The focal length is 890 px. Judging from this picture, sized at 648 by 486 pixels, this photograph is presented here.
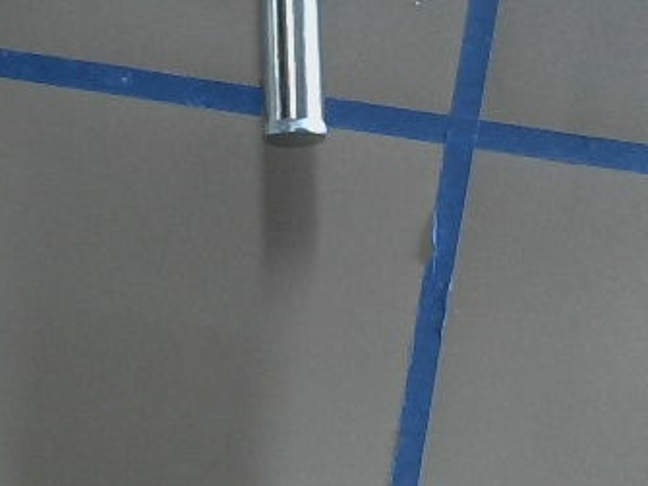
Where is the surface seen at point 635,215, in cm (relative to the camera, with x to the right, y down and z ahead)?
(10.8, -0.9, 31.0)

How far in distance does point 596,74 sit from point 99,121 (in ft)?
0.568

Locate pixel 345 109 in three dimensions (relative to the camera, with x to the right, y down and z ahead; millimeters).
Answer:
(7, -46, 313)

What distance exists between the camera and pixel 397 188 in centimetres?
31.3

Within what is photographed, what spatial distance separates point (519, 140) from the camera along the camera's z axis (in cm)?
31.1

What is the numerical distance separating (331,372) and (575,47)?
0.460 feet

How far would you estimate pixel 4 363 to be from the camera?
31.7cm

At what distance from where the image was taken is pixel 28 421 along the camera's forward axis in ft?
1.037

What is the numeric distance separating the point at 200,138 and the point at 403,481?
0.459 ft

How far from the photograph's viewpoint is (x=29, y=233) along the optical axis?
317mm

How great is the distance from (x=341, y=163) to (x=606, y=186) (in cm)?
9.2

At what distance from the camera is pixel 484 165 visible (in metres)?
0.312

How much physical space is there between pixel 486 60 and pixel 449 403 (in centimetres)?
11.9

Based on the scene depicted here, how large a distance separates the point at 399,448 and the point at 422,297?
0.054 meters

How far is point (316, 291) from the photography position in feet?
1.028

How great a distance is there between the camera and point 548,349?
310 millimetres

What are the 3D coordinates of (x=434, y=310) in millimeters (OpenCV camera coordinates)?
(39, 24, 312)

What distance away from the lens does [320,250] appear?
313mm
